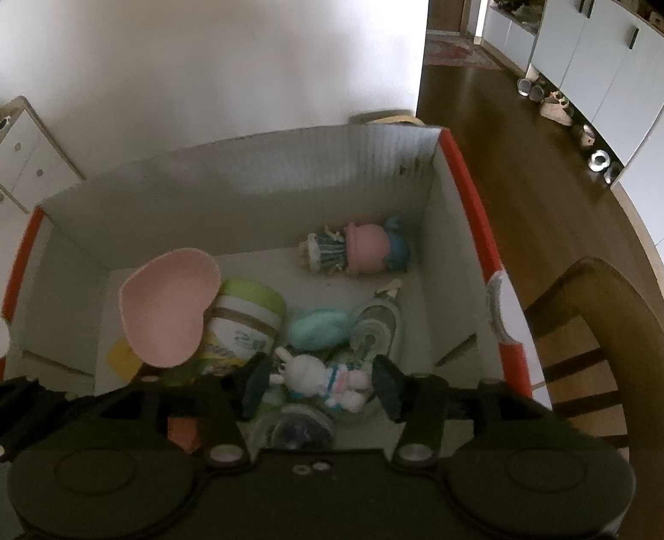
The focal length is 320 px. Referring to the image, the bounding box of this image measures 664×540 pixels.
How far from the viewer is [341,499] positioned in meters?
0.04

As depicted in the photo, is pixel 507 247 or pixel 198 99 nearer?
pixel 198 99

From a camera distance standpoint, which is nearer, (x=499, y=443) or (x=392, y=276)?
(x=499, y=443)

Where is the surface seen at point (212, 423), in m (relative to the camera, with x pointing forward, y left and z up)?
(0.065, 0.028, -0.036)

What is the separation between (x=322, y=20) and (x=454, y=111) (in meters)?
1.05

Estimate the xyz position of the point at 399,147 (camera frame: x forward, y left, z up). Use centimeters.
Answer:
(16.4, -3.7, 6.7)

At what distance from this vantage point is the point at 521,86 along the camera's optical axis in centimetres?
157.0

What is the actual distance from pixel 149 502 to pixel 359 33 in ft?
3.36

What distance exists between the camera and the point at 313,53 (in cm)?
78.6

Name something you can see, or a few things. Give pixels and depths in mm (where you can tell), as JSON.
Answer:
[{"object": "wooden chair", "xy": [608, 337]}, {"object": "pink doll", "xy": [359, 247], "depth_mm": 214}, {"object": "white rabbit toy", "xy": [325, 378], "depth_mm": 169}]

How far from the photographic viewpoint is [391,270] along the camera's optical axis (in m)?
0.22

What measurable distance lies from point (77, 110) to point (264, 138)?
3.482 ft

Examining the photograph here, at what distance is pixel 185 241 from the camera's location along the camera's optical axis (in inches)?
8.76

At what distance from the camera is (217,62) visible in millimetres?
745

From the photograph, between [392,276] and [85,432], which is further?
[392,276]

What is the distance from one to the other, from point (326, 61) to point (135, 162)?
2.890ft

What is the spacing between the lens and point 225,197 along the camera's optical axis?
0.618 ft

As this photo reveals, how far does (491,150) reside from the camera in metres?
1.34
